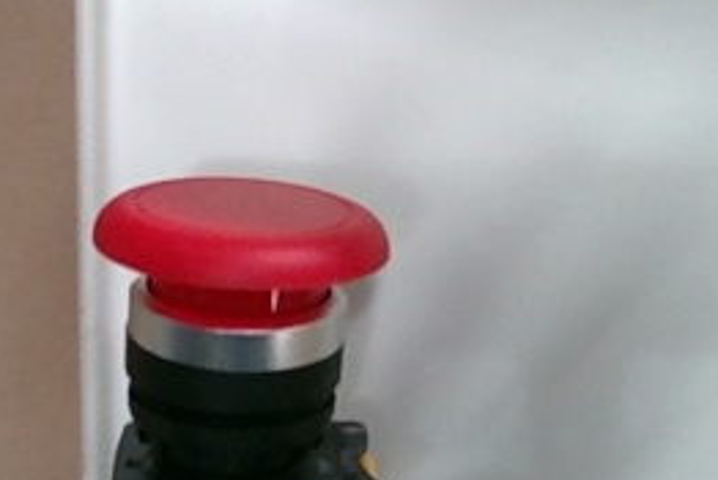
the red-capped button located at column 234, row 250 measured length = 1.4in
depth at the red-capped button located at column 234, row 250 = 5.1in
